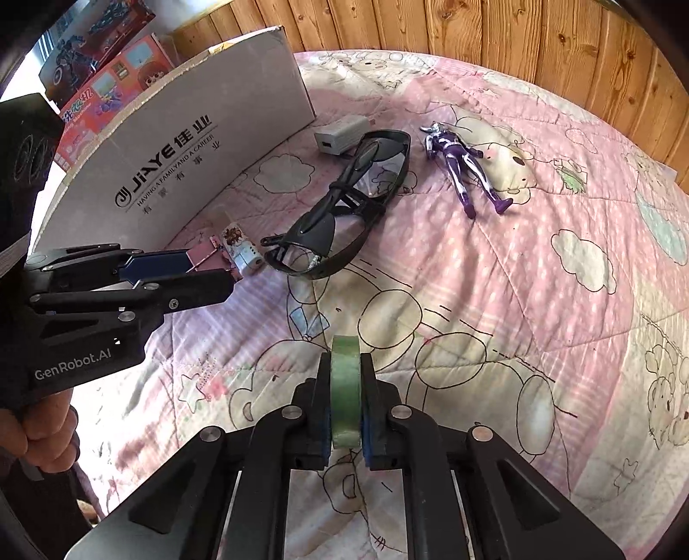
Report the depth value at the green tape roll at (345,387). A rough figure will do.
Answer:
The green tape roll at (345,387) sits about 0.09 m away.
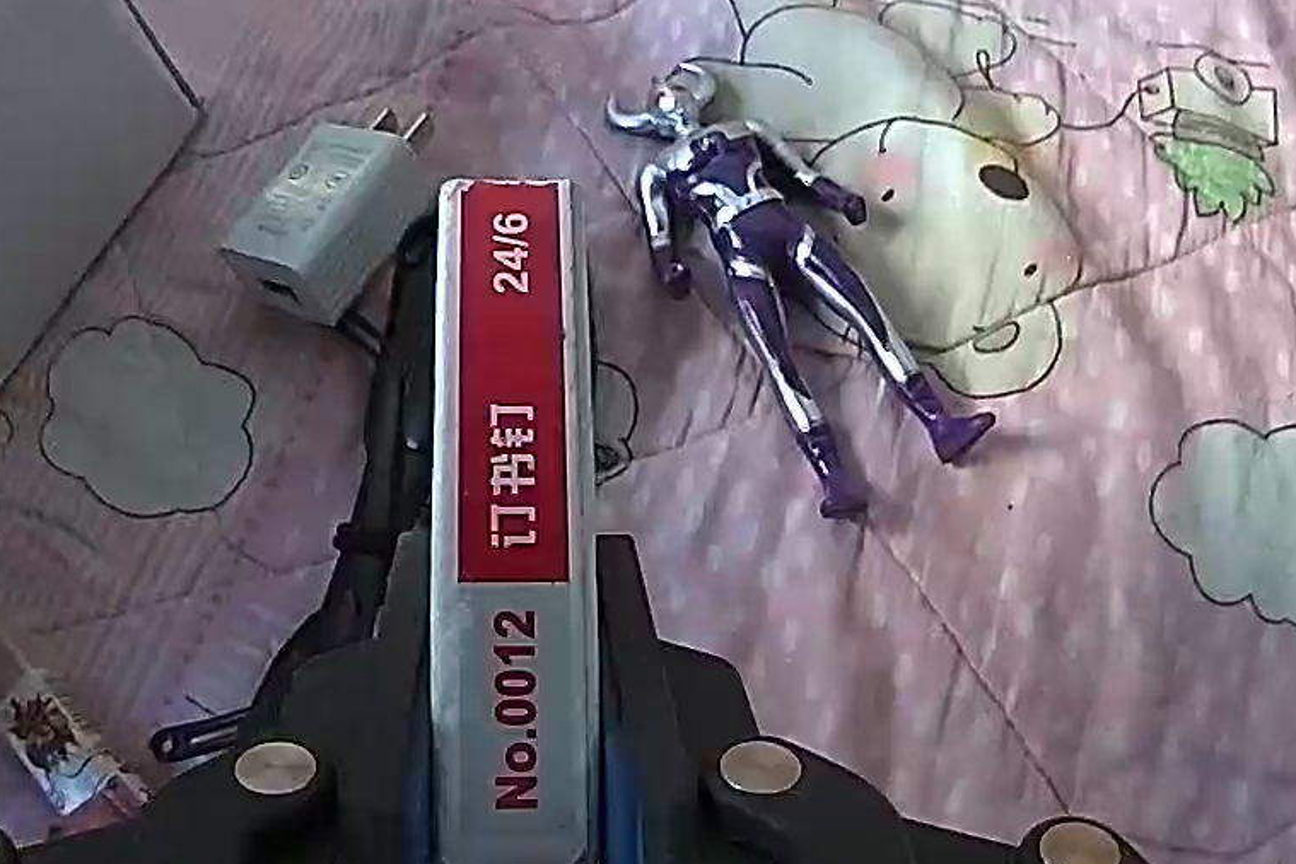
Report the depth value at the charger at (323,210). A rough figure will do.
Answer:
The charger at (323,210) sits about 0.22 m away.
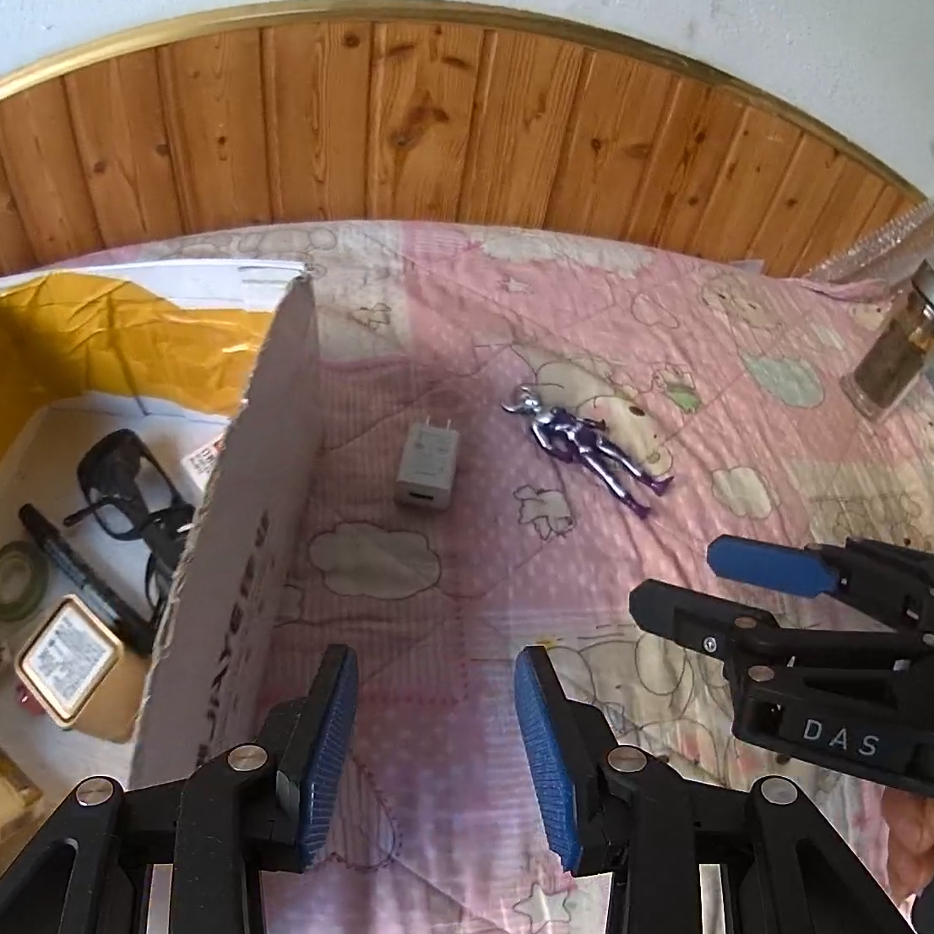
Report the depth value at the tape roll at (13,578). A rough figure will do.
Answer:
The tape roll at (13,578) sits about 0.23 m away.
